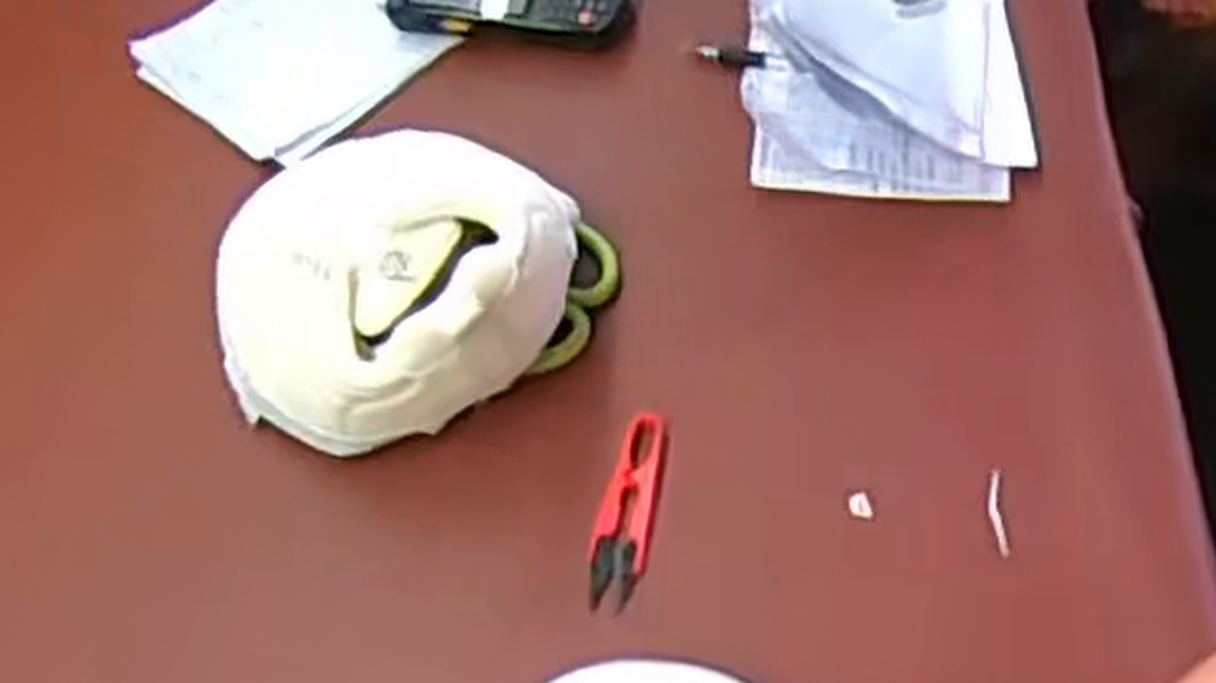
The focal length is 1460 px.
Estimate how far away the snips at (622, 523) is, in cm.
72.1
